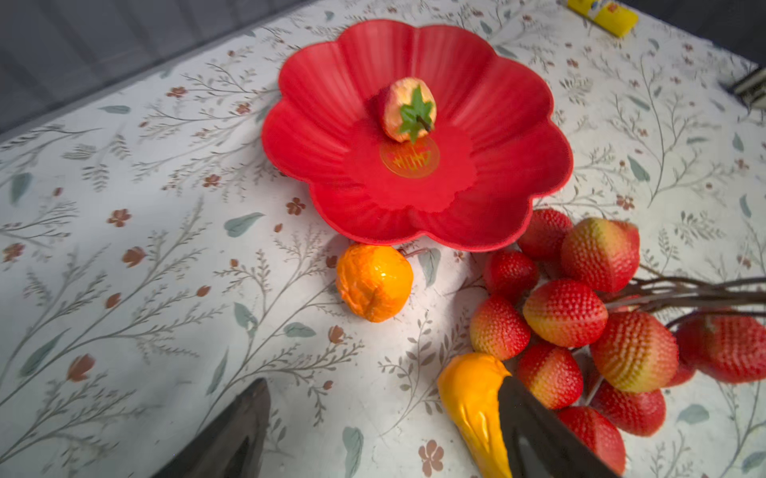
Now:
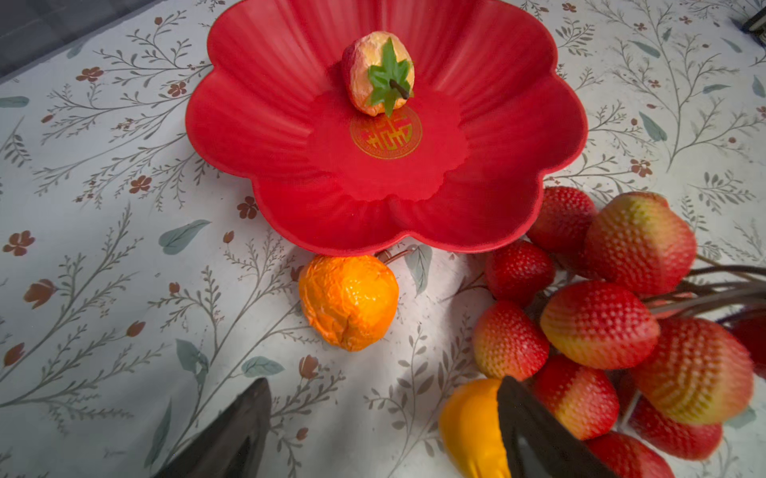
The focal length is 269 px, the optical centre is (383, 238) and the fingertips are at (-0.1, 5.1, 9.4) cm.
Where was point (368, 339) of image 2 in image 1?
[387, 311]
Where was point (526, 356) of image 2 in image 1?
[510, 336]
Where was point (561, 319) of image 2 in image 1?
[537, 305]
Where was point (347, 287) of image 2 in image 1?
[376, 267]
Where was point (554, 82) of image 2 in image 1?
[549, 127]
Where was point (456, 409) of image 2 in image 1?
[451, 371]
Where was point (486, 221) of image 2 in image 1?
[486, 230]
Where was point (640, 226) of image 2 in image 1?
[596, 238]
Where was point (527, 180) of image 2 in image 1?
[520, 201]
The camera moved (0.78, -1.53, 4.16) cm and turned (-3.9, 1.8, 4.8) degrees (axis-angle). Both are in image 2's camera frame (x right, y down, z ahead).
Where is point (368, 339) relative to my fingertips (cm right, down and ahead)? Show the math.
Match in image 1: (387, 311)
Lens distortion: small
Without the rotation = (387, 311) rotated by (3.9, -1.8, -4.8) degrees = (384, 291)
Disparity in y = 291 - 339 = -48 px
Pixels from centre = 291 - 238 = 53 px
Depth = (focal length * move down - pixels from centre * move ahead) / disparity = (269 * (-1.53) - 53 * 4.16) / (-48) = (-411.57 - 220.48) / (-48) = -632.05 / (-48) = 13.2 cm
Right of the camera ~ -0.8 cm
Down from the camera ~ 4.6 cm
From the fingertips = (right, down, depth) - fingertips = (-0.8, 4.6, 13.2) - (-0.1, 5.1, 9.4) = (-0.7, -0.5, 3.8) cm
Between the fingers? no
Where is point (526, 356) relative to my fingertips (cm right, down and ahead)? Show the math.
Match in image 1: (510, 336)
Lens distortion: small
Without the rotation = (510, 336) rotated by (3.9, -1.8, -4.8) degrees = (504, 304)
Disparity in y = 304 - 356 = -52 px
Pixels from centre = 304 - 238 = 66 px
Depth = (focal length * move down - pixels from centre * move ahead) / disparity = (269 * (-1.53) - 66 * 4.16) / (-52) = (-411.57 - 274.56) / (-52) = -686.13 / (-52) = 13.2 cm
Right of the camera ~ 7.0 cm
Down from the camera ~ 5.4 cm
From the fingertips = (right, down, depth) - fingertips = (7.0, 5.4, 13.2) - (-0.1, 5.1, 9.4) = (7.1, 0.3, 3.8) cm
Between the fingers? no
